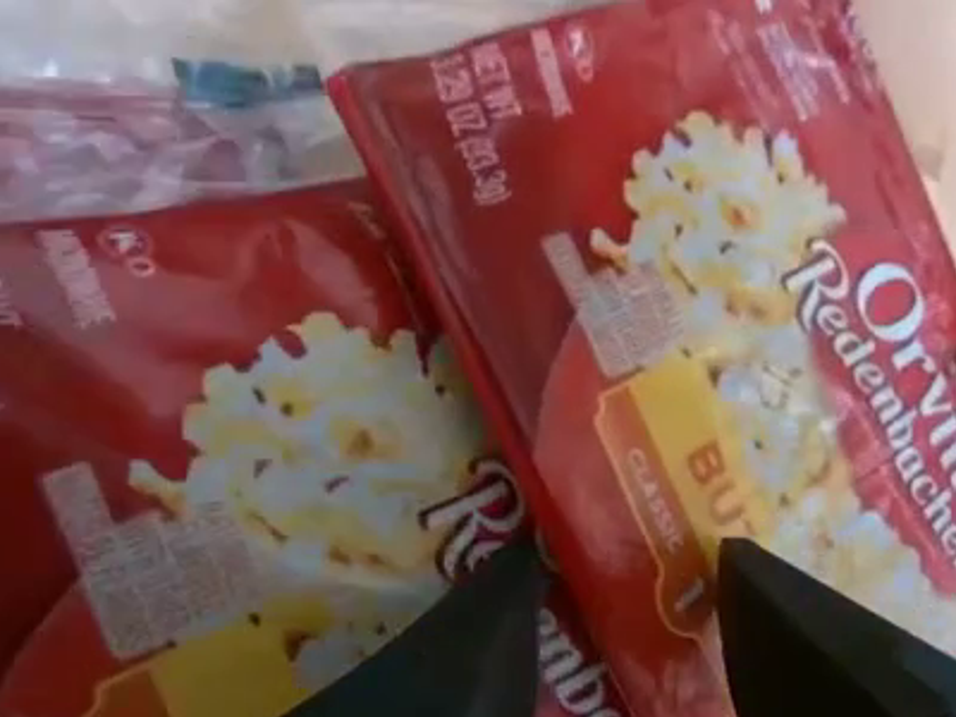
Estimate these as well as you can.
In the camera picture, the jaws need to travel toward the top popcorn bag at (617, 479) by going up.
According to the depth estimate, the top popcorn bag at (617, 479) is 4 inches from the camera.
